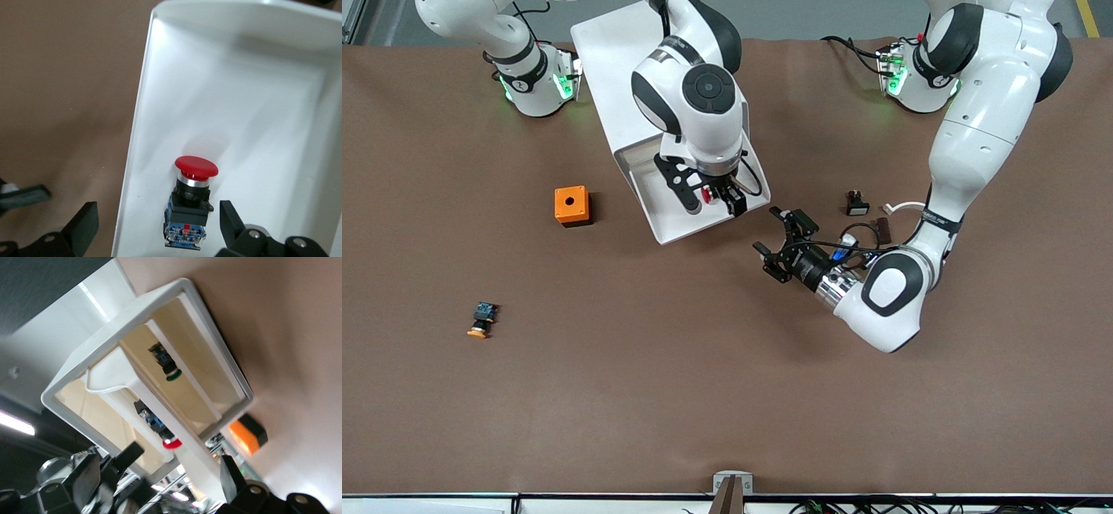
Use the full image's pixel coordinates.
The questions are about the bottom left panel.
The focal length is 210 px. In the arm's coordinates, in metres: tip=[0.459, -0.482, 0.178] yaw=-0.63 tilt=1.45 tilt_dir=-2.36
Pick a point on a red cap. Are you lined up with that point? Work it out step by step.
Red cap: at (171, 444)
Where the gripper would land if lowered straight down: (326, 328)
Gap right in the image ≈ 0.006 m (as if seen from straight overhead; perspective puts the point's pixel left of the landing spot)
Gap up in the image ≈ -0.112 m
Image right, in the arm's axes = (cos(yaw), sin(yaw)) = (cos(-0.63), sin(-0.63)) = (0.808, -0.589)
Image up, in the arm's axes = (-sin(yaw), cos(yaw)) = (0.589, 0.808)
Move = gap right × image right + gap up × image up = 0.006 × (0.808, -0.589) + (-0.112) × (0.589, 0.808) = (-0.061, -0.094) m
New position = tip + move = (0.459, -0.482) + (-0.061, -0.094) = (0.398, -0.576) m
Length of the move = √((-0.061)² + (-0.094)²) = 0.112 m
Lined up (within 0.02 m)? 0.112 ≥ 0.02, so no
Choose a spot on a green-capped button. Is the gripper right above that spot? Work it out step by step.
Green-capped button: at (166, 367)
Where the gripper would land if lowered straight down: (326, 328)
Gap right in the image ≈ -0.103 m
Gap up in the image ≈ -0.242 m
Image right, in the arm's axes = (cos(yaw), sin(yaw)) = (cos(-0.63), sin(-0.63)) = (0.808, -0.589)
Image up, in the arm's axes = (-sin(yaw), cos(yaw)) = (0.589, 0.808)
Move = gap right × image right + gap up × image up = -0.103 × (0.808, -0.589) + (-0.242) × (0.589, 0.808) = (-0.226, -0.135) m
New position = tip + move = (0.459, -0.482) + (-0.226, -0.135) = (0.233, -0.617) m
Length of the move = √((-0.226)² + (-0.135)²) = 0.263 m
Lined up (within 0.02 m)? 0.263 ≥ 0.02, so no
